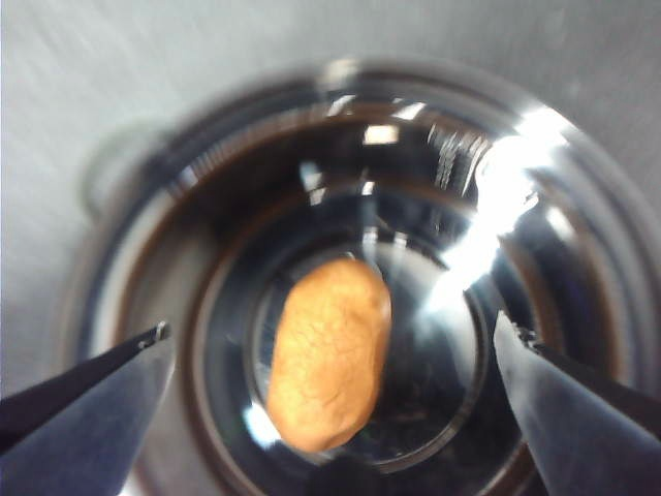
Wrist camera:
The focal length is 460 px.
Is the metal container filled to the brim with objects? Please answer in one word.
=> No
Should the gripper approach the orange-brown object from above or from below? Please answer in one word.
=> Above
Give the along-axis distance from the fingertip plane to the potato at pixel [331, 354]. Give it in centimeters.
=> 5.3cm
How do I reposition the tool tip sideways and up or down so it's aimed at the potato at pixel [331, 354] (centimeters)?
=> left 0.3cm / down 4.2cm
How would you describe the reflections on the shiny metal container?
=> Bright, with strong glare
